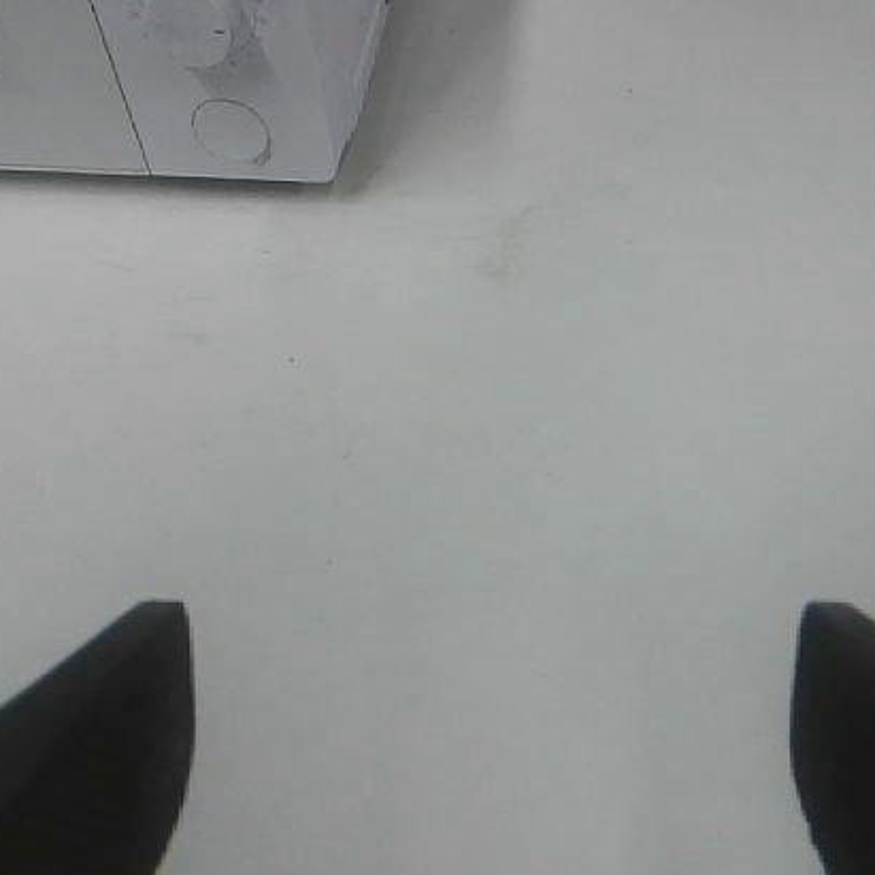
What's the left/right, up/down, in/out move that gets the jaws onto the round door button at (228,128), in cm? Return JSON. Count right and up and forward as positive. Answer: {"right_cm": -11.6, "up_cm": 1.2, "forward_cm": 40.8}
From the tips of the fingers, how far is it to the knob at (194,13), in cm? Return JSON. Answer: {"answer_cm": 38.4}
